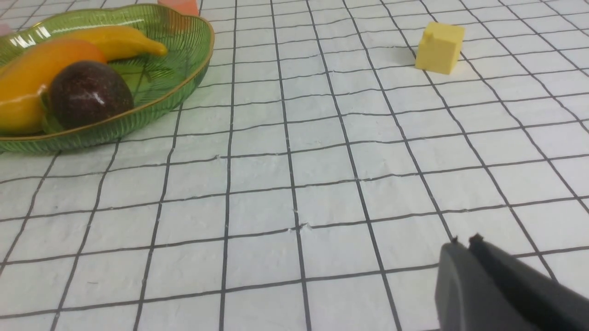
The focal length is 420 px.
Relative to the camera, the point at (165, 56) sits at a depth of 47.3 cm.
The point at (261, 199) and the point at (491, 94) differ in depth, and the closer of them is the point at (261, 199).
The distance from the camera to the point at (43, 51) comes out to 37.7 cm.
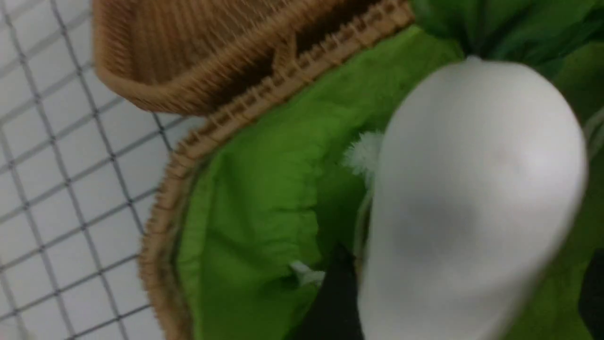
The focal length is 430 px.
Relative to the camera, the point at (24, 233) sits at a depth of 37.9 cm.
The point at (384, 264) and the point at (49, 48) differ in depth, and the closer of them is the point at (384, 264).
The distance from the camera to the point at (52, 139) comes out to 37.1 cm.
